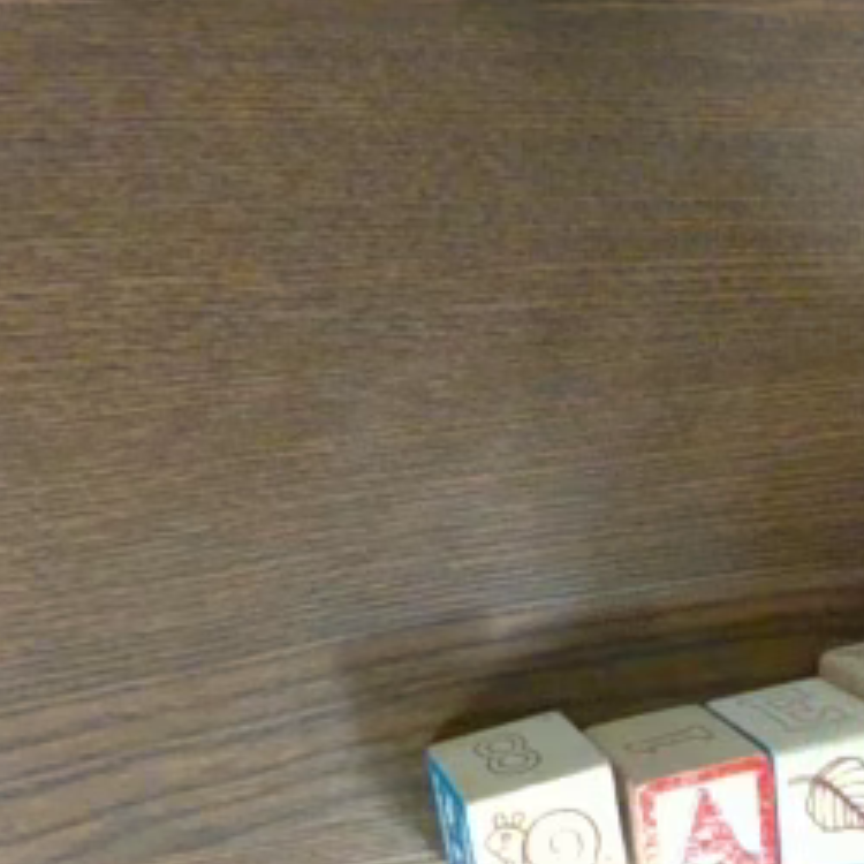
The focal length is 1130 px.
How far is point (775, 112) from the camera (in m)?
0.247
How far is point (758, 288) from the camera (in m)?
0.250
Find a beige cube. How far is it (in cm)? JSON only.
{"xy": [824, 730], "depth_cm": 23.8}
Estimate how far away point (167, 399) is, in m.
0.222
